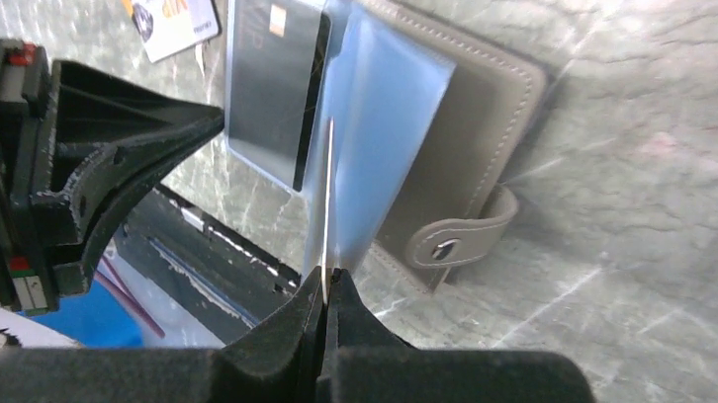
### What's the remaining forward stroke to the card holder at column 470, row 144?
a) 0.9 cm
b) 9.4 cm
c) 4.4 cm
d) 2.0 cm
c

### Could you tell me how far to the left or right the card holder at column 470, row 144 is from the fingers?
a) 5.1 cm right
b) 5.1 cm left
a

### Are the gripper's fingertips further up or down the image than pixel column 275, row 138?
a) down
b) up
a

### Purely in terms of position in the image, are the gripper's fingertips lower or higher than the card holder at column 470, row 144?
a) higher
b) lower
b

